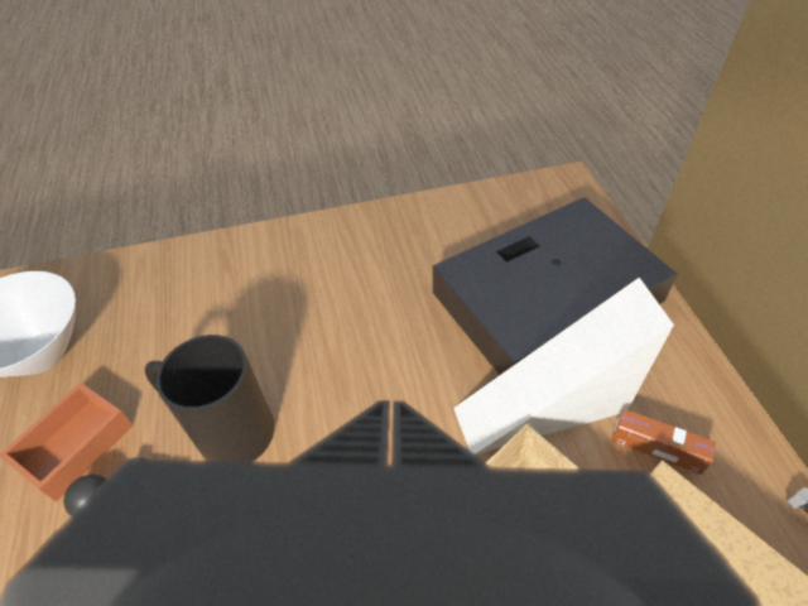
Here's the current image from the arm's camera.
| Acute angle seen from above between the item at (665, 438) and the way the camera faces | 63° |
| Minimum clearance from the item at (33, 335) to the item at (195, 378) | 11.0 cm |
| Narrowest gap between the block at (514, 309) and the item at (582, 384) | 0.6 cm |
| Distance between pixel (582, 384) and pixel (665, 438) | 9.6 cm |
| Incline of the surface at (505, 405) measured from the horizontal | 41° |
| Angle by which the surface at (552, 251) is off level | 0° |
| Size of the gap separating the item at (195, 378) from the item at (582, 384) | 17.4 cm |
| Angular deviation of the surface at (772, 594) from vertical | 90° |
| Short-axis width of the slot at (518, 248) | 2.0 cm |
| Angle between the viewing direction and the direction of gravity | 39° |
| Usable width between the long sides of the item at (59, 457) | 5.0 cm |
